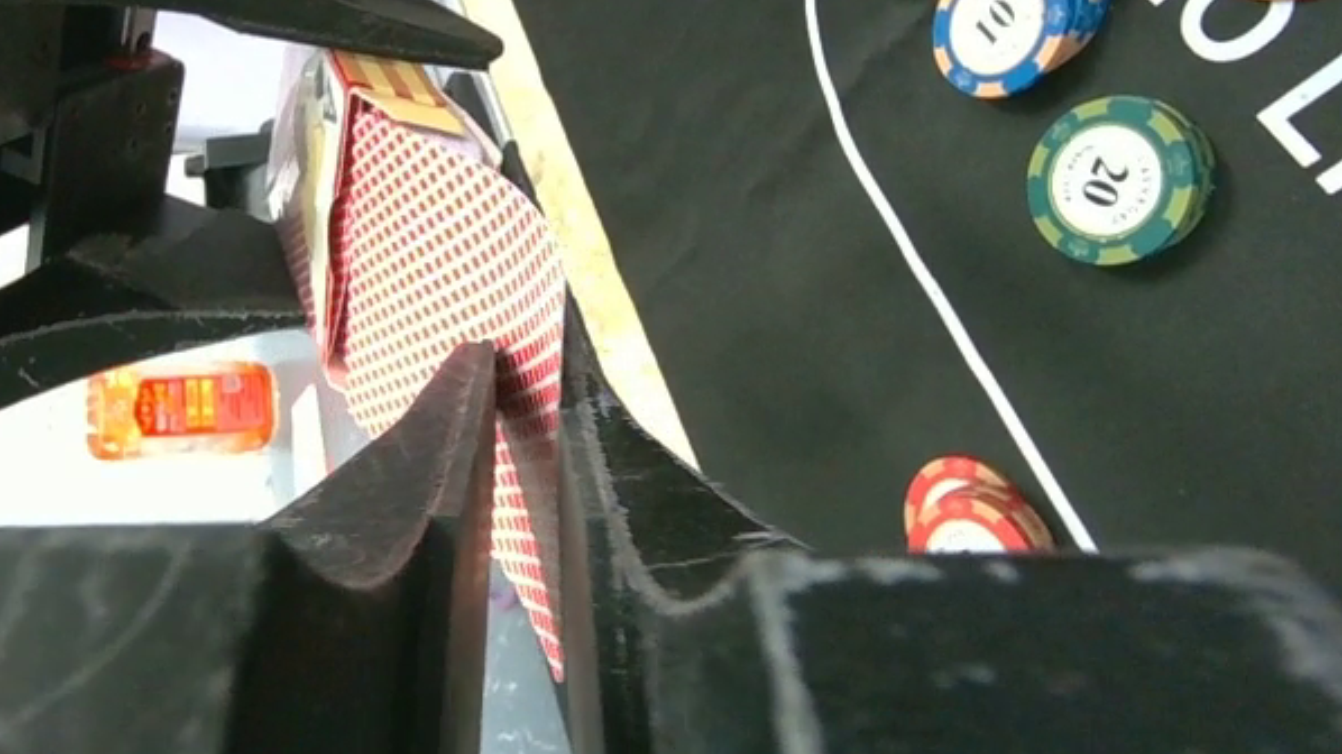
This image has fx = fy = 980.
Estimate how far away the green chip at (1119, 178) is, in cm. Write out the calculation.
Actual size ≈ 3.9 cm
Opposite edges: (1119, 97), (1119, 263)
Apparent size = 263 − 97 = 166 px
Depth = focal length × actual size / apparent size = 980 × 3.9 / 166 = 23.0 cm
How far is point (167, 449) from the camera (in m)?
0.818
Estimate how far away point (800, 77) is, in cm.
33.9
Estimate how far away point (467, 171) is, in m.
0.161
